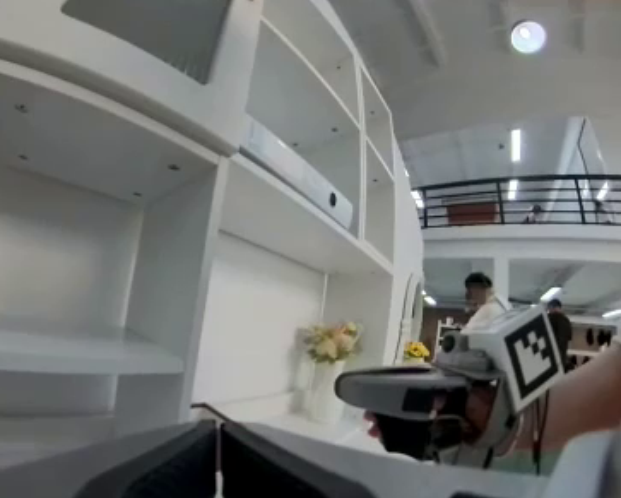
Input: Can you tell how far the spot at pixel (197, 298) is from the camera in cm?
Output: 25.0 cm
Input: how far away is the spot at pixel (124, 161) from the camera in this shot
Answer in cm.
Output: 26.6 cm
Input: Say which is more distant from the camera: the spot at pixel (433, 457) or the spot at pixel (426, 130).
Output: the spot at pixel (426, 130)
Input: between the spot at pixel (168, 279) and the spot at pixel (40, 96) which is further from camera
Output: the spot at pixel (168, 279)
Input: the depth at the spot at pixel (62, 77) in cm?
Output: 14.3 cm
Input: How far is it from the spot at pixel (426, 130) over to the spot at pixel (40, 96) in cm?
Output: 562.6 cm
